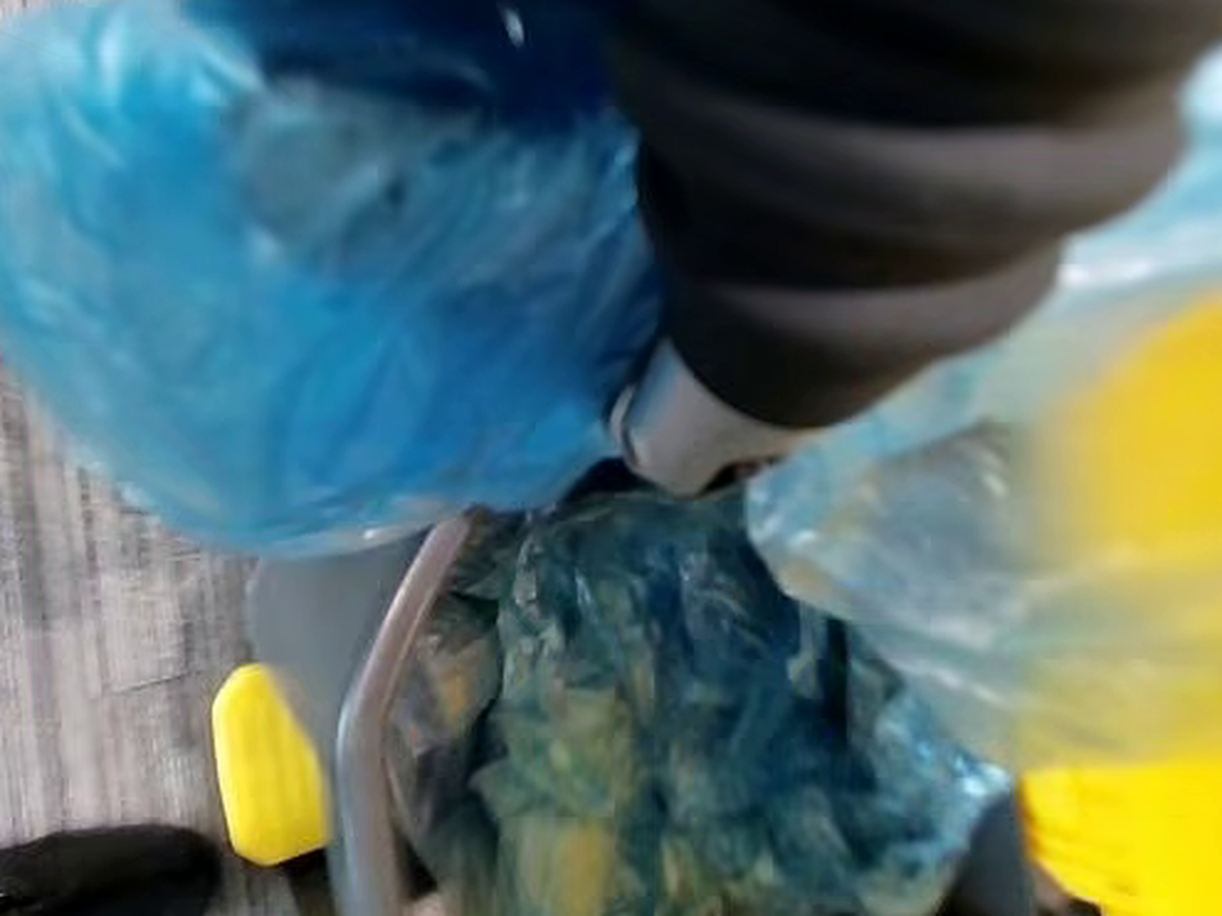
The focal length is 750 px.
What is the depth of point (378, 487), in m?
0.11
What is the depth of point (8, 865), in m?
0.45
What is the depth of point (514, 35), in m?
0.08
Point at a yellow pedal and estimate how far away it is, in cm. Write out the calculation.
Position in the image: (270, 771)
Edges: (246, 668), (287, 861)
Size in pixels = √((287 − 246)² + (861 − 668)²) = 197 px
Physical size ≈ 12.8 cm
Depth = focal length × physical size / size in pixels = 750 × 12.8 / 197 = 48.7 cm
